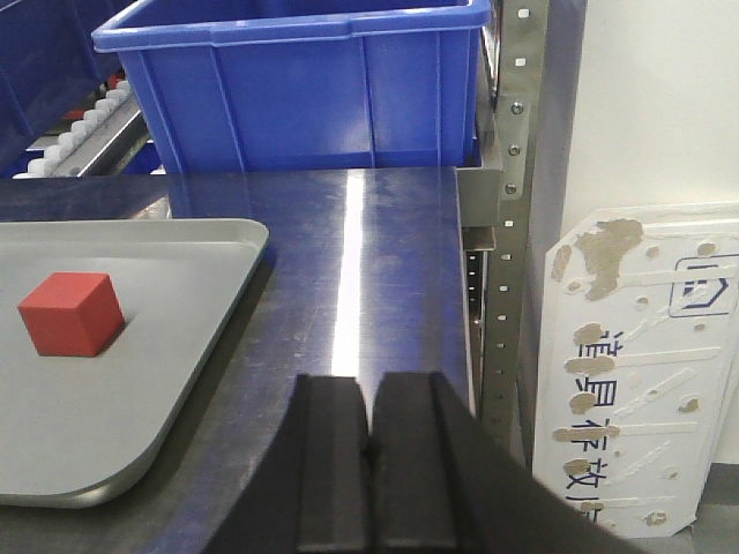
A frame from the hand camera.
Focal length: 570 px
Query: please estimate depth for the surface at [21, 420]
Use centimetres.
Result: The camera is 29.7 centimetres from the surface at [21, 420].
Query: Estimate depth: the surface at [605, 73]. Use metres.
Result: Estimated at 0.707 metres.
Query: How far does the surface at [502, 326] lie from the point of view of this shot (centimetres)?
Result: The depth is 81.3 centimetres.
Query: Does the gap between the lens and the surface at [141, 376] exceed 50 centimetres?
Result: no
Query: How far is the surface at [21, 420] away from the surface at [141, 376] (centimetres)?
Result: 6.0 centimetres or so.
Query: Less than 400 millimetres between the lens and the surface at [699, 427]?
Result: no
